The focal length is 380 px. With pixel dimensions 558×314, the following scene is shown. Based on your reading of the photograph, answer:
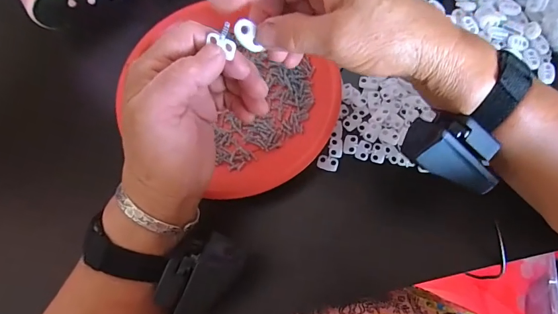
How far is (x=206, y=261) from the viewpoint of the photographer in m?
0.248

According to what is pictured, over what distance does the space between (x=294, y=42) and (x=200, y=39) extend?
0.188 ft

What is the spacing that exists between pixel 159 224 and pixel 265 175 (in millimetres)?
109

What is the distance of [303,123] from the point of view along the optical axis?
354 mm

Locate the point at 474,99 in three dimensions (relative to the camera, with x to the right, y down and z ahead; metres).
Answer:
(0.123, -0.036, 0.224)

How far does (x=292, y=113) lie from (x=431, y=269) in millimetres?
210

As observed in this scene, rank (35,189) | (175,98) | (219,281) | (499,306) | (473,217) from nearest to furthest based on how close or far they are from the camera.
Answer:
(175,98) → (219,281) → (473,217) → (35,189) → (499,306)

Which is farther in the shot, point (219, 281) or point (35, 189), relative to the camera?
point (35, 189)

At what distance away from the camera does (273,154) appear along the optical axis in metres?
0.354

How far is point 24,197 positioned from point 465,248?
43.6 centimetres

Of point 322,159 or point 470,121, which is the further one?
point 322,159

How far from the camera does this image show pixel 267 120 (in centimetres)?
36.0

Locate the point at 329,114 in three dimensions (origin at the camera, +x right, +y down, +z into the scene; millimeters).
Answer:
(47, -38, 335)

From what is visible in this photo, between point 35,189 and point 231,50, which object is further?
point 35,189

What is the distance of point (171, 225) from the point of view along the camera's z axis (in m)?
0.254

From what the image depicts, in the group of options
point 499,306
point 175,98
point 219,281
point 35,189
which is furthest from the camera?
point 499,306

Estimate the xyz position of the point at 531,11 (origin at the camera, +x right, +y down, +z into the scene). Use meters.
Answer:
(0.257, -0.147, 0.356)

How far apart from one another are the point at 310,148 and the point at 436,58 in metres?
0.142

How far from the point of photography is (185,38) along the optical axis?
239 millimetres

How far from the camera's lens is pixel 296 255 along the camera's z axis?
39.9cm

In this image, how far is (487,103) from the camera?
22.3 cm

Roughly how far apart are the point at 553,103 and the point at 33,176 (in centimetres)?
46.6

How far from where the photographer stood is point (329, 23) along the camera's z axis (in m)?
0.215
